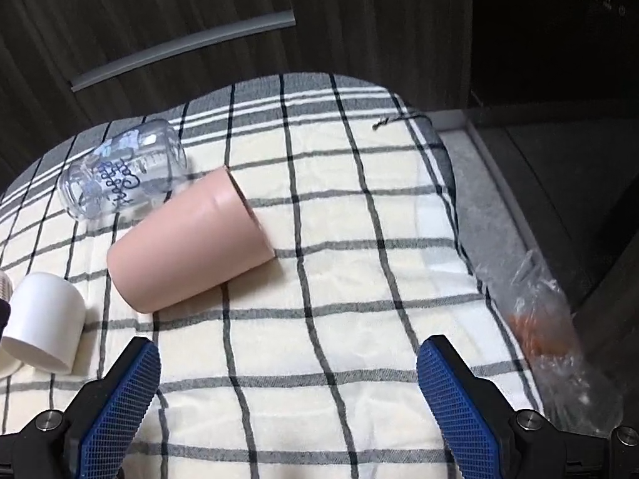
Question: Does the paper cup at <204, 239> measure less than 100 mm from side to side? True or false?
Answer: true

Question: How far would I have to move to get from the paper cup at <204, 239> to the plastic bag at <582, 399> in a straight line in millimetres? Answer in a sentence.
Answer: That's roughly 572 mm.

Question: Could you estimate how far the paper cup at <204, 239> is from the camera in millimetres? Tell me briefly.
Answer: Approximately 238 mm.

